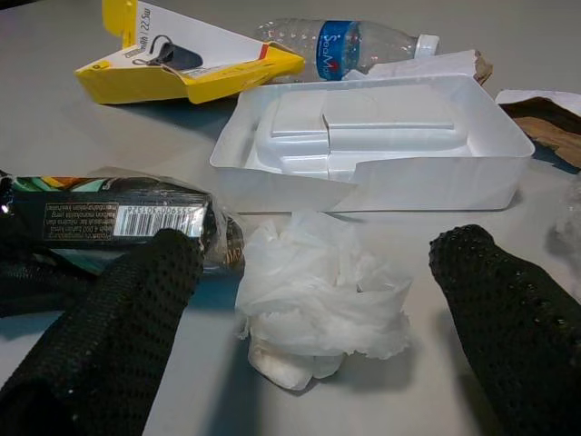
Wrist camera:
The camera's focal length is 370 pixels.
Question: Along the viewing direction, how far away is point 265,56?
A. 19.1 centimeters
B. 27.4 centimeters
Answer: B. 27.4 centimeters

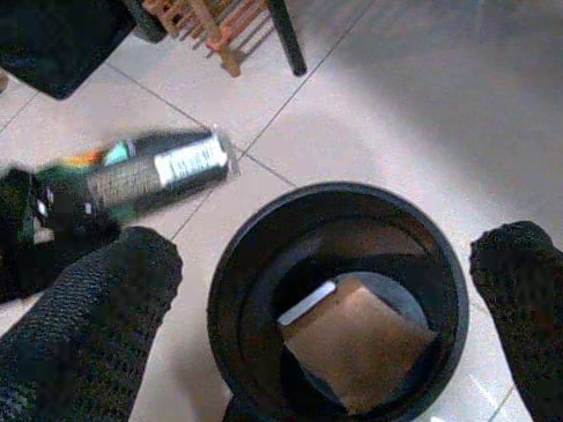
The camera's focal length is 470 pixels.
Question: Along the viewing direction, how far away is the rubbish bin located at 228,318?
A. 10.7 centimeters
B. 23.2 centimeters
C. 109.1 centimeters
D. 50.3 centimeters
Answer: D. 50.3 centimeters

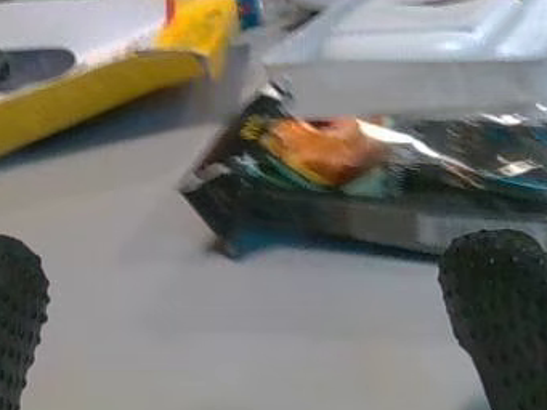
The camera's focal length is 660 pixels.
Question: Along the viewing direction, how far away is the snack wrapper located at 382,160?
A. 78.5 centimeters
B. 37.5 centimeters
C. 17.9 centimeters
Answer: C. 17.9 centimeters

